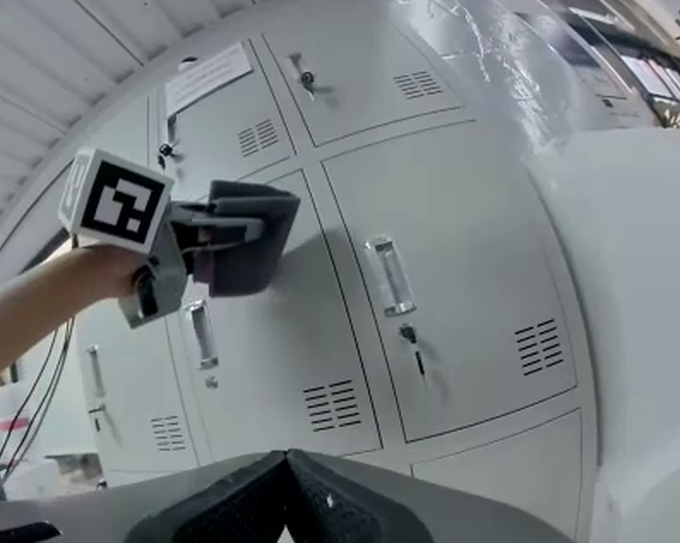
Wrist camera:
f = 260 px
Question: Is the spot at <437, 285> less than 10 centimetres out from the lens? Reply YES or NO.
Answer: NO

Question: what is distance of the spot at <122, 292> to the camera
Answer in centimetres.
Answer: 19.4

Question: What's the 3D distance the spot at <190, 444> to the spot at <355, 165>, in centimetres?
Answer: 50.7

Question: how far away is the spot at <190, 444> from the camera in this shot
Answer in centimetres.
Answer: 30.4

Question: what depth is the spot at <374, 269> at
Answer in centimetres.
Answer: 34.9

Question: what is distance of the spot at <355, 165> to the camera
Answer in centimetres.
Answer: 39.1

